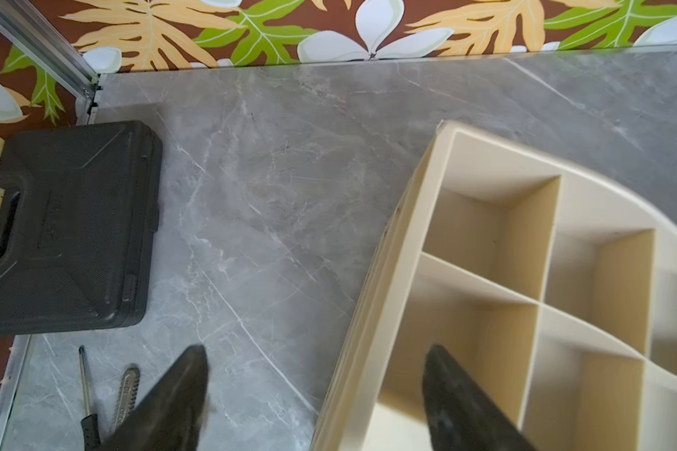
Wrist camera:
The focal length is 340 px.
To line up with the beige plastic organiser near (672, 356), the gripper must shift right.
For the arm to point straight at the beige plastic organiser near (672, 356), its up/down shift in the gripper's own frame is 54 mm down.
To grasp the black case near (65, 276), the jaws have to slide left.
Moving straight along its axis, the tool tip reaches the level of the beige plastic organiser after 43 mm.
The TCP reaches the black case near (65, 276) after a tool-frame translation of 267 mm left, 168 mm down and 219 mm forward.
